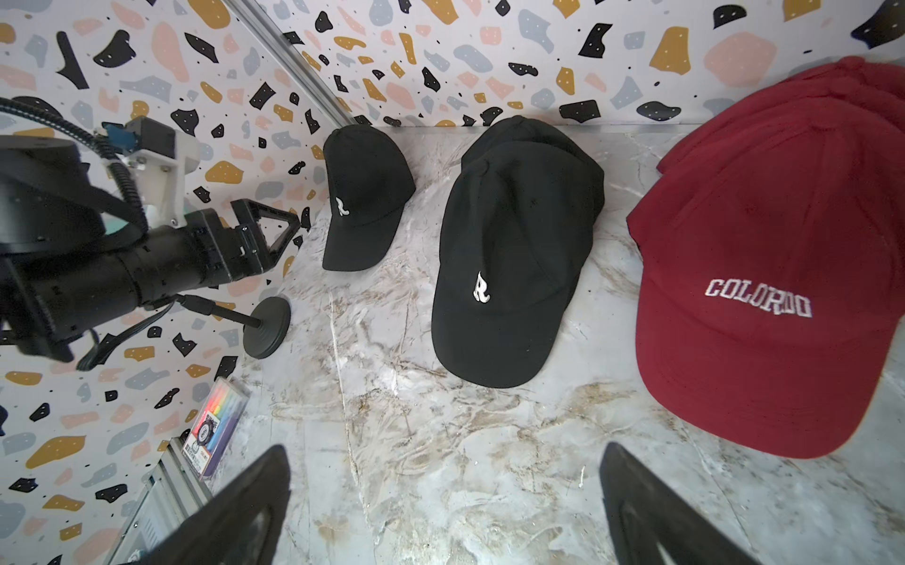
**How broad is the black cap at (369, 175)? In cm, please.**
13.7 cm.

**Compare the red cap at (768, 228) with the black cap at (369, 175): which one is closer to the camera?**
The red cap.

